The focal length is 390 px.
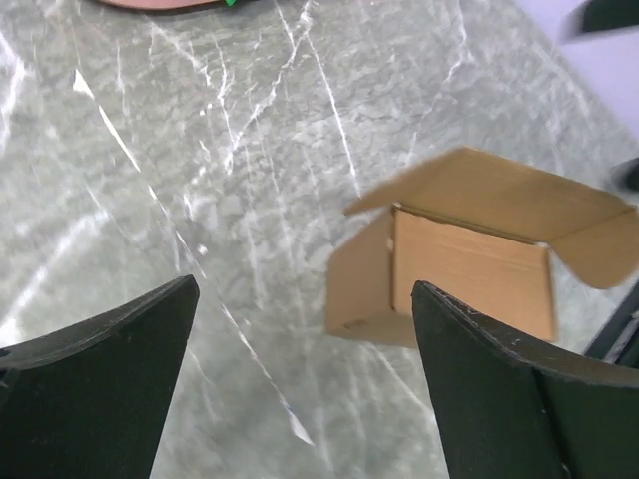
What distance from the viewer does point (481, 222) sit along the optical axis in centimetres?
22.7

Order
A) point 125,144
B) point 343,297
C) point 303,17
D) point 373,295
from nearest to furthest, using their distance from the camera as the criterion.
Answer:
point 373,295 < point 343,297 < point 125,144 < point 303,17

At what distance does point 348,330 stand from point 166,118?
0.717ft

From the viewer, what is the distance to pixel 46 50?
0.30 metres

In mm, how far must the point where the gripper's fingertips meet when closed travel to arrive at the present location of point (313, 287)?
149

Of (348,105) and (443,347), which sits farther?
(348,105)

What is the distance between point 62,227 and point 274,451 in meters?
0.20

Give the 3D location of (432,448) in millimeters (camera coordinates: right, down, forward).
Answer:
(83, 150, 281)

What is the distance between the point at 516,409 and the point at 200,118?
0.31 meters

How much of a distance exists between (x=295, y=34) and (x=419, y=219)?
0.28 metres

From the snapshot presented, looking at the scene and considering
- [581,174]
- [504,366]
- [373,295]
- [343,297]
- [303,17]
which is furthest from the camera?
[581,174]

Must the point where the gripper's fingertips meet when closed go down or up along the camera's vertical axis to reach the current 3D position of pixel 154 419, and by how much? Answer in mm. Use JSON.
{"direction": "down", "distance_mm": 34}

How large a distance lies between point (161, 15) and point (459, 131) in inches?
12.42

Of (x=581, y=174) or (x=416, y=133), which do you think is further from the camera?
(x=581, y=174)

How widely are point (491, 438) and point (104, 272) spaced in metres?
0.25

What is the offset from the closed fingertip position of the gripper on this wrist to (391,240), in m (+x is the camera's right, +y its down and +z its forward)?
(0.046, -0.018, 0.064)

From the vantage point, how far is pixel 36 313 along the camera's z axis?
0.23m

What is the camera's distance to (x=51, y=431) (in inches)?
2.78

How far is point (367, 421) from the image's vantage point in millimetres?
273

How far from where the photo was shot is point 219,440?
9.41 inches

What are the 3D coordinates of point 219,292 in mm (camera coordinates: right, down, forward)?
(-69, 36, 273)

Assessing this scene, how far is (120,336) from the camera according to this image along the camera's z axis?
3.68 inches

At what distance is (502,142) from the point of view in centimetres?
44.0

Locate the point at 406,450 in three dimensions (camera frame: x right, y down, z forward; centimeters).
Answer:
(6.3, 14.8, 27.4)

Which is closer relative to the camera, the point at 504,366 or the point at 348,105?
the point at 504,366

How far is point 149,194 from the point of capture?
28.3 centimetres

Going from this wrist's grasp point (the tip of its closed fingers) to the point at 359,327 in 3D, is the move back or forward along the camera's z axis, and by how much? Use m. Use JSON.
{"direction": "forward", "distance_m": 0.102}
